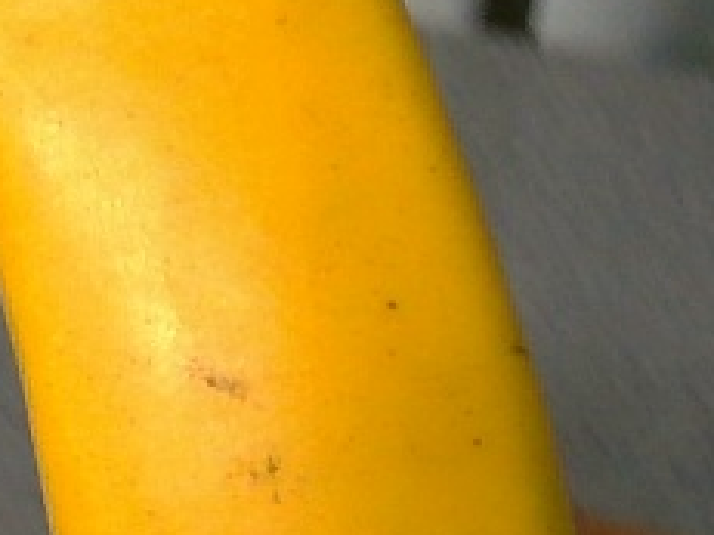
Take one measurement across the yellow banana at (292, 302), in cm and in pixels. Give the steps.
Actual size: about 3.2 cm
Edge pixels: (15, 355), (498, 264)
Size in pixels = sqrt((498 - 15)^2 + (355 - 264)^2) = 491 px
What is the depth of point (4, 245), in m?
0.082
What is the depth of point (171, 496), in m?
0.072
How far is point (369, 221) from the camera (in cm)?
7.5
